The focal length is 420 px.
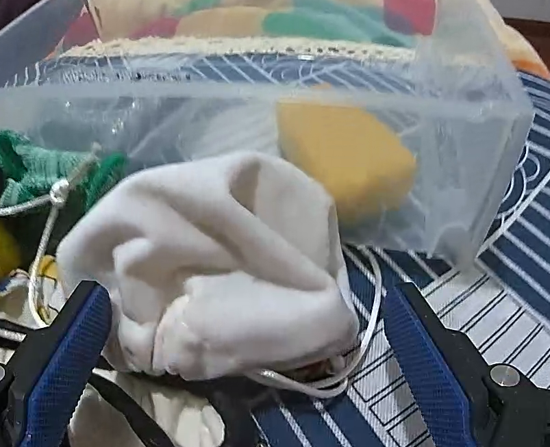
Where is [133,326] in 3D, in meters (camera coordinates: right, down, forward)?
(-0.038, 0.028, 0.108)

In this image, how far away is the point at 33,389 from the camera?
0.067 m

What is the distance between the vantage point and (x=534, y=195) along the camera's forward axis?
0.165m

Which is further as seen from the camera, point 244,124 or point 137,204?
point 244,124

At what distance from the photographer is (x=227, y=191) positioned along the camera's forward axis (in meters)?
0.104

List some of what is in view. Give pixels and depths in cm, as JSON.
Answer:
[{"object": "white cloth pouch", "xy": [215, 255], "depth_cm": 10.7}, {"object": "yellow sponge", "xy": [342, 156], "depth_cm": 12.6}, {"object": "bin", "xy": [475, 112], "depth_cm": 10.2}]

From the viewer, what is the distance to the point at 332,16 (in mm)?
243

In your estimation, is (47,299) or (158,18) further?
(158,18)

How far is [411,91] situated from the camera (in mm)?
228

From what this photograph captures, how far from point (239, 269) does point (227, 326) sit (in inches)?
0.60

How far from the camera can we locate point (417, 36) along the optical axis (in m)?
0.236

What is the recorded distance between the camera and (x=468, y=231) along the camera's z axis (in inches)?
5.38

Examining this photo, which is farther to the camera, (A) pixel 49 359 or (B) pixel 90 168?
(B) pixel 90 168

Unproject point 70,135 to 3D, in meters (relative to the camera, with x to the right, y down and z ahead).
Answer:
(-0.077, -0.033, 0.145)

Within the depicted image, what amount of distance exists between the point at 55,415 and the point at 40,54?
0.234 meters

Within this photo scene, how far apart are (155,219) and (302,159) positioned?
0.051 meters

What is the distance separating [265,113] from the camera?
0.119m

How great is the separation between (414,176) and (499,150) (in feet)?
0.093
